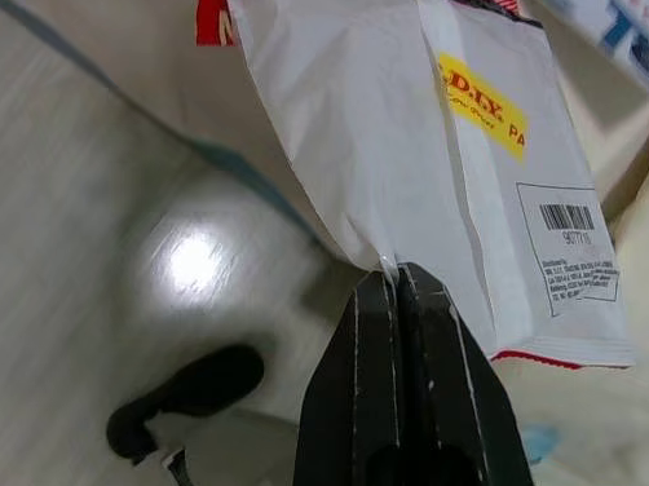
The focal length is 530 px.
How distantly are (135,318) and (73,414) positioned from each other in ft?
0.394

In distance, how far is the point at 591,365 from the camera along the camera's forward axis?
0.147 metres

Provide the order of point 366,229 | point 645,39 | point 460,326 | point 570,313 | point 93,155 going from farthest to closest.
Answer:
point 93,155 > point 645,39 > point 570,313 > point 366,229 > point 460,326

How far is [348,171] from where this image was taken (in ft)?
0.382

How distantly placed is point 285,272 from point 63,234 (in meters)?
0.252

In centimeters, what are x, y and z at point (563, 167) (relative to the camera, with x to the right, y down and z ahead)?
(7.7, -2.5, 16.6)

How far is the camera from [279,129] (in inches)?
4.87

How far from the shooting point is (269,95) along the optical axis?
126mm

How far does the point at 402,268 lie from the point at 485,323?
0.126 feet

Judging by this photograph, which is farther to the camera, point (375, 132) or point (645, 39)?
point (645, 39)

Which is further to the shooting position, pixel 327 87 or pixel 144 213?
pixel 144 213

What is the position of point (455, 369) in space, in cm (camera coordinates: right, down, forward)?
(1.9, 1.8, 7.4)

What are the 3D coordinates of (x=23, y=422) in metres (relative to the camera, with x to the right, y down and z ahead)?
(-0.322, 0.192, 0.590)

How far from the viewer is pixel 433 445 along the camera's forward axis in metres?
0.067

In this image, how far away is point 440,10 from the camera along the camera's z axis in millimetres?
151

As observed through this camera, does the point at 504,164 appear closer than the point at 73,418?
Yes

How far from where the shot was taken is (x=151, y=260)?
624 millimetres

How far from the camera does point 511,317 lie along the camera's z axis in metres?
0.134

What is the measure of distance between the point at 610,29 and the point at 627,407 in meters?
0.245

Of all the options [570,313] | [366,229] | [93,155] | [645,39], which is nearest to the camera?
[366,229]

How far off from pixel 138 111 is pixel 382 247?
557 millimetres

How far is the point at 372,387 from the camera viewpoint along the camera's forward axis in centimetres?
7.3

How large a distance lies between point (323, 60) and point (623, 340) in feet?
0.393
